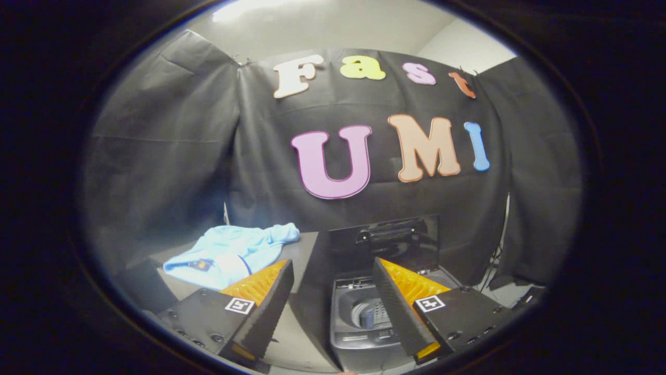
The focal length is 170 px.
Please tell me the depth of the point at [387, 122] as seen from the camera.
Depth: 665 mm.
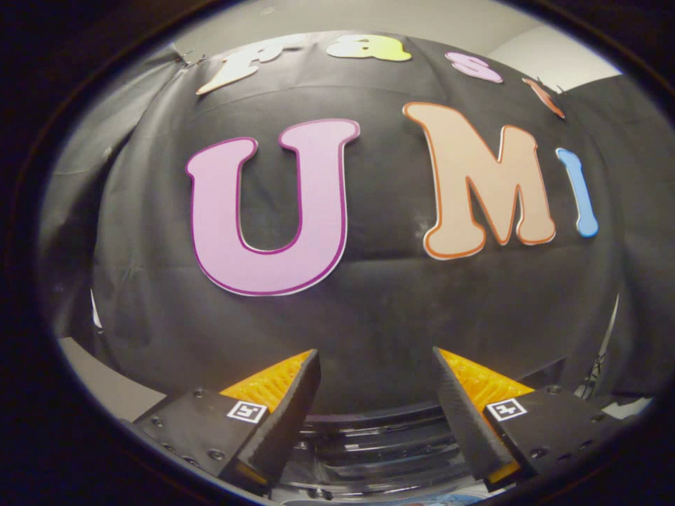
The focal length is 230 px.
Please tell me the depth of the point at [480, 114] as seen from the camera.
Depth: 351 mm.
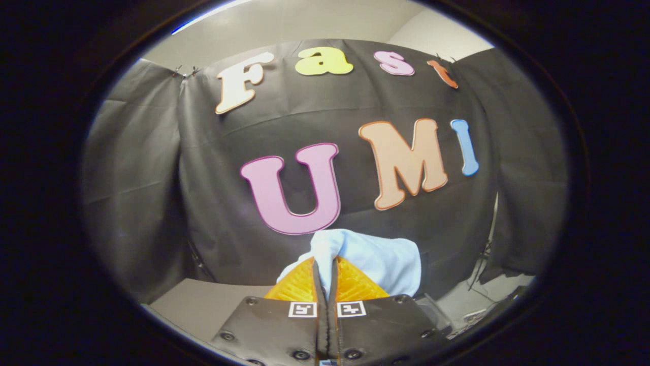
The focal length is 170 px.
Please tell me the depth of the point at [236, 130] as seen from the camera.
Depth: 487 mm.
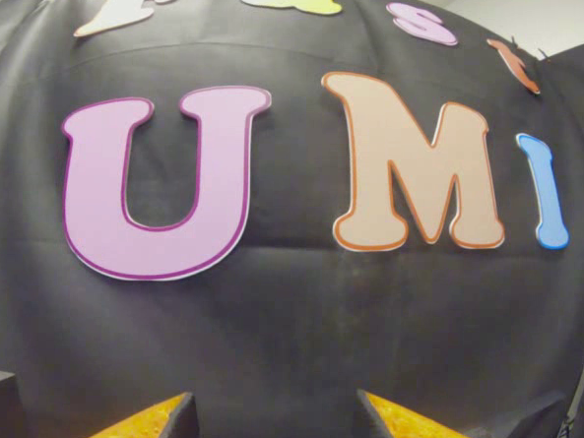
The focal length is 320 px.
Please tell me the depth of the point at [350, 218] as seen from the camera.
Depth: 435 mm.
